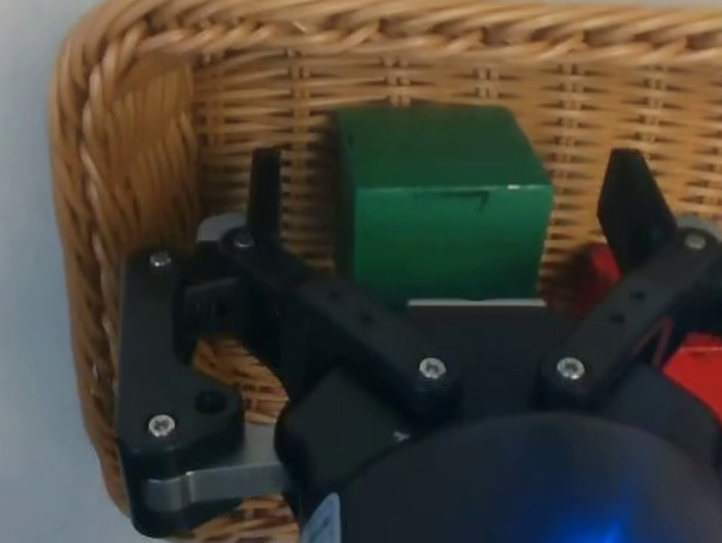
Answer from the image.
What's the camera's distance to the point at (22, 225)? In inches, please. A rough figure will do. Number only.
12
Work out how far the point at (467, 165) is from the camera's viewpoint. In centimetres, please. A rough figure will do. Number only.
23
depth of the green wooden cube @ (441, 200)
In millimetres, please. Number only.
219
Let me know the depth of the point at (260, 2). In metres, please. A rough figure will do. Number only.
0.20
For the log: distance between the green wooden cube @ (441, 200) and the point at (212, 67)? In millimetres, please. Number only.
84
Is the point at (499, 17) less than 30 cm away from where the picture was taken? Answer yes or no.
Yes.
